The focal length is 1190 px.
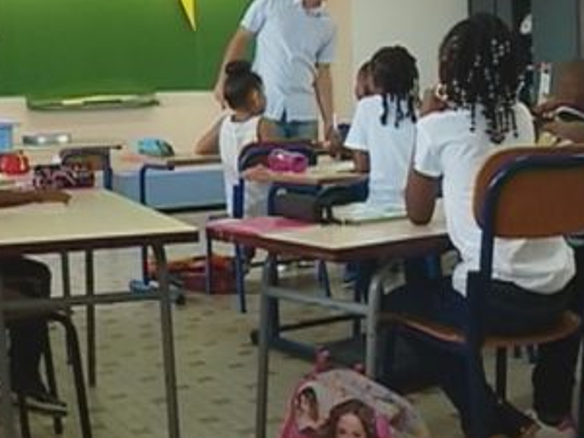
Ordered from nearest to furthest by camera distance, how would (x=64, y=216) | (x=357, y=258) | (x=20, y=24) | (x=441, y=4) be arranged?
(x=357, y=258) < (x=64, y=216) < (x=20, y=24) < (x=441, y=4)

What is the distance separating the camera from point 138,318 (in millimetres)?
5181

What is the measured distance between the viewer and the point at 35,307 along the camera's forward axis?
284 cm

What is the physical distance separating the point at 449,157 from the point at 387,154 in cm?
174

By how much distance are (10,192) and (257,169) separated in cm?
140

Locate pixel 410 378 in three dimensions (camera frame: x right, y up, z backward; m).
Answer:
(0.32, -0.43, -3.21)

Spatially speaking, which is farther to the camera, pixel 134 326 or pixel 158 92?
pixel 158 92

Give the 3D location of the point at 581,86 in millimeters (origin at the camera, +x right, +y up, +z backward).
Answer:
(1014, 466, -4136)

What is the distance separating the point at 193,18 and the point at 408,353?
6799 mm

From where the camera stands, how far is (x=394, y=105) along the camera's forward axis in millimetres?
4509

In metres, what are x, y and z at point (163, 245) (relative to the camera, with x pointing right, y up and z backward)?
(-0.30, -0.06, -2.79)

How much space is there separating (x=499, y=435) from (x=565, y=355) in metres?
0.41

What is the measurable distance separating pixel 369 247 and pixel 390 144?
1.90 meters

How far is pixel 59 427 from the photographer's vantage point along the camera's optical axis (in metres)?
3.55

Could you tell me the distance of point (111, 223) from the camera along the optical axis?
2925 mm

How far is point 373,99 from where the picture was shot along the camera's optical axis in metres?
4.58

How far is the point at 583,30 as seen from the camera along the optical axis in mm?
9645

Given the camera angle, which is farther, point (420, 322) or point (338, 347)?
point (338, 347)

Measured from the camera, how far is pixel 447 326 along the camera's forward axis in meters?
2.60

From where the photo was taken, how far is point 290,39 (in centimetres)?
566

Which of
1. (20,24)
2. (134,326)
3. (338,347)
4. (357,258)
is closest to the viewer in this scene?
(357,258)

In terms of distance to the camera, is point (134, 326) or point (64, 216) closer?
point (64, 216)

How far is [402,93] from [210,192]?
5072 millimetres
